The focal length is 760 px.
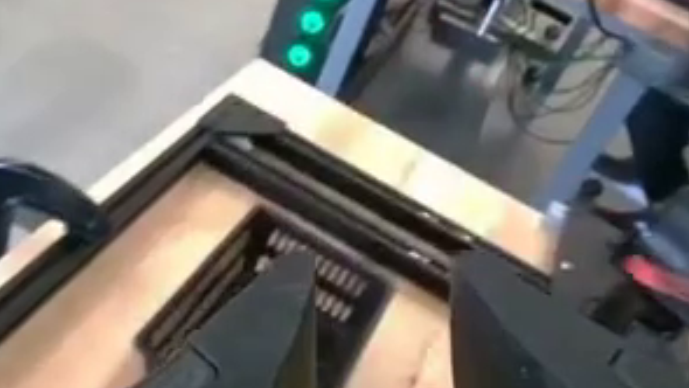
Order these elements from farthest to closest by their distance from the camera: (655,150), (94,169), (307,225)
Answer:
1. (655,150)
2. (94,169)
3. (307,225)

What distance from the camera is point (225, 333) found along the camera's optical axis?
7.7 centimetres

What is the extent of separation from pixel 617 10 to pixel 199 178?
1130 mm

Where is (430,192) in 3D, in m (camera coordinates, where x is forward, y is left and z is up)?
(0.705, -0.079, 0.002)

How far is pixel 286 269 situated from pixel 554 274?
1.916ft

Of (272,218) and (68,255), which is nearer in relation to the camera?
(68,255)

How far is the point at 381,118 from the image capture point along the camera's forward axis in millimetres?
2275

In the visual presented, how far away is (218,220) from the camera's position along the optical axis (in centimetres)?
58.3

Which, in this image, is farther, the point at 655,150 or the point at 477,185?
the point at 655,150

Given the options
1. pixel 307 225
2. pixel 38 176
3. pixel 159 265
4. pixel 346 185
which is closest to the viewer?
pixel 38 176

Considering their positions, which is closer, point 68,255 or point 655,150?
point 68,255

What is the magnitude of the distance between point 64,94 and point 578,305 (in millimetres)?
1703

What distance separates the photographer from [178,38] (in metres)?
2.397

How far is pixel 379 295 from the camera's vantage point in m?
0.523

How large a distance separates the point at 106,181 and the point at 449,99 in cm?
207.8

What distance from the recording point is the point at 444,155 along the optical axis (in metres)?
2.263

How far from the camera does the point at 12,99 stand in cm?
190.1

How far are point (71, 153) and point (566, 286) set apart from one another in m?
1.480

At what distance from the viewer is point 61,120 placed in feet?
6.245

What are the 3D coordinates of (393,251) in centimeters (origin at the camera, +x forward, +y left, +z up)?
(61.0, -3.9, -4.5)

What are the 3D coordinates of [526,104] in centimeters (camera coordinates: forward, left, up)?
(269.9, -64.5, 32.2)

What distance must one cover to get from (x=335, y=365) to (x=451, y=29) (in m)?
2.323

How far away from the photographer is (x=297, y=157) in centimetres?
65.3
